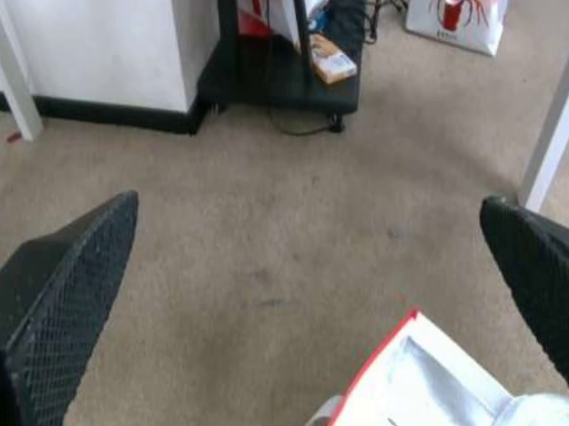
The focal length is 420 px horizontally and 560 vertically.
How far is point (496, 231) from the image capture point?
0.113 m

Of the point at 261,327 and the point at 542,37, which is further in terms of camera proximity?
the point at 542,37

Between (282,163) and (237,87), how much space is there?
0.638 feet

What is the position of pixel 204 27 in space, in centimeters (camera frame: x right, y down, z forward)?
(-21.0, -36.3, 105.3)

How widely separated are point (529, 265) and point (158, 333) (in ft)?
2.237

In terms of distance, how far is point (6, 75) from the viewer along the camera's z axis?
93.7cm

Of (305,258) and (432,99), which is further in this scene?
(432,99)

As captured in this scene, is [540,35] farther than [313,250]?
Yes

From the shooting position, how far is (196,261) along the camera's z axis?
79.7 centimetres

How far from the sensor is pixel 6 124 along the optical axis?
1065 millimetres

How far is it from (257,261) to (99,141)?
516 millimetres

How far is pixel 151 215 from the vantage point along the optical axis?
870 millimetres

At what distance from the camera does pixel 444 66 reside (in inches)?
48.10

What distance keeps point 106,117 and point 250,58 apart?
0.393 m

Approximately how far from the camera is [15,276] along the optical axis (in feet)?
0.257

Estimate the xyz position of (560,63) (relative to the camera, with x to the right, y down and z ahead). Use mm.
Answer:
(816, -334, 1230)

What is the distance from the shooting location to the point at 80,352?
3.36 inches

